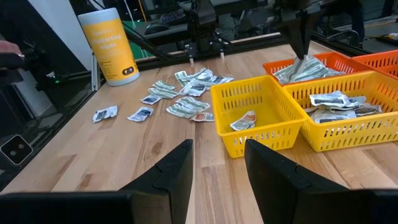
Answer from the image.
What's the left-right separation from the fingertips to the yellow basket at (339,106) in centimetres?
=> 17.7 right
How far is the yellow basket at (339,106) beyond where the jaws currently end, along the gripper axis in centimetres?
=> 16.6
